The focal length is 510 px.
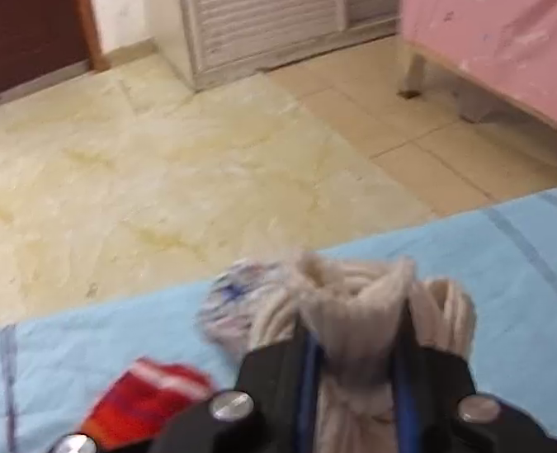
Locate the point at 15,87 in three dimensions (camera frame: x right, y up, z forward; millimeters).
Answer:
(-1370, 675, 2286)

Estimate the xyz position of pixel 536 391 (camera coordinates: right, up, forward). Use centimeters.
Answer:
(14.5, -9.8, 25.6)

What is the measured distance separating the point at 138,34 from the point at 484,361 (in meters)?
2.577

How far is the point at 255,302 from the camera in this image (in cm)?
29.3

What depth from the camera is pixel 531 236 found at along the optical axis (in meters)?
0.343

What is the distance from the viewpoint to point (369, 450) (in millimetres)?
104

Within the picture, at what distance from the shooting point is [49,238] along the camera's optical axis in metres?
1.543

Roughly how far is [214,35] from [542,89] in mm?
1331

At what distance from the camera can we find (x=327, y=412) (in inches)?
4.17

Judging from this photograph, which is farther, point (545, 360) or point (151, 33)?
point (151, 33)

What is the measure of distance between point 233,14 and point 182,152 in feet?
2.185

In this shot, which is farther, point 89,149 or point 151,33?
point 151,33

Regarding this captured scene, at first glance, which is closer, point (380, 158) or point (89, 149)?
point (380, 158)

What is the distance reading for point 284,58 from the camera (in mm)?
2238

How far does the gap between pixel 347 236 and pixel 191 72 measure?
1116 millimetres

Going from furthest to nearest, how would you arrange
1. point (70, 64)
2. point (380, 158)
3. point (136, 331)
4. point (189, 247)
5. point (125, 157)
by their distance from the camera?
point (70, 64) → point (125, 157) → point (380, 158) → point (189, 247) → point (136, 331)

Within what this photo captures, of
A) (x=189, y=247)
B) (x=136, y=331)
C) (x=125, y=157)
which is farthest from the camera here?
(x=125, y=157)

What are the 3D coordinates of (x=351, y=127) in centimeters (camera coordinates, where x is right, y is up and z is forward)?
(26.7, 36.5, 183.4)

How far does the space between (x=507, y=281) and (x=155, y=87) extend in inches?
83.74

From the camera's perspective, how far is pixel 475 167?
1594 mm

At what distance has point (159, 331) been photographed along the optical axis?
12.37 inches

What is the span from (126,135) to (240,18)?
68.7 centimetres

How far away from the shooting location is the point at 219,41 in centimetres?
205.6
